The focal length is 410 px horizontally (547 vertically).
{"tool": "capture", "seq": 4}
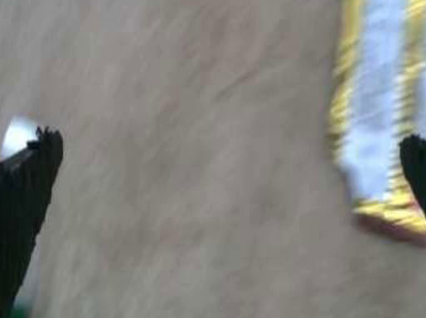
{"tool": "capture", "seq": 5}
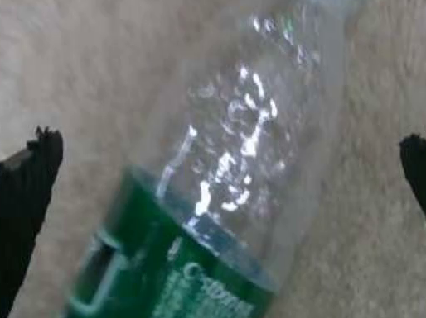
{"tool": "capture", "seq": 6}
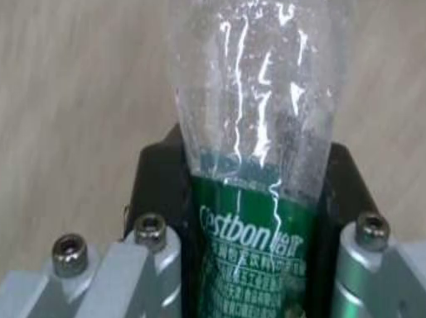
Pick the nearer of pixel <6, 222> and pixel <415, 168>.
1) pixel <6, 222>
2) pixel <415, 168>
1
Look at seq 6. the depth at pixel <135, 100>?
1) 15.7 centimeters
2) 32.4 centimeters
2
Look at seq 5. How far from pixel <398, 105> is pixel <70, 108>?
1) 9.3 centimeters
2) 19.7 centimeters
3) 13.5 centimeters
3
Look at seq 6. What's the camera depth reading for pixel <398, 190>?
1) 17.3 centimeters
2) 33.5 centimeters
2
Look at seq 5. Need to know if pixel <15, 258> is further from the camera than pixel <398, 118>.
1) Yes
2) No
2
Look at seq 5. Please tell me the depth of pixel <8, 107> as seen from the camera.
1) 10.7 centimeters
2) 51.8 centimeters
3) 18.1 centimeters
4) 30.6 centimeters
3
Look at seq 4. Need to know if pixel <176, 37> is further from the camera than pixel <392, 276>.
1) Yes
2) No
1
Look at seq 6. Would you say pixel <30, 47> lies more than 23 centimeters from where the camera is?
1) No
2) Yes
2
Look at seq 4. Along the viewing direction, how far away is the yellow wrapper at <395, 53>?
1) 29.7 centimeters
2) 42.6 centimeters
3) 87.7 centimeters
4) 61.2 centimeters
1
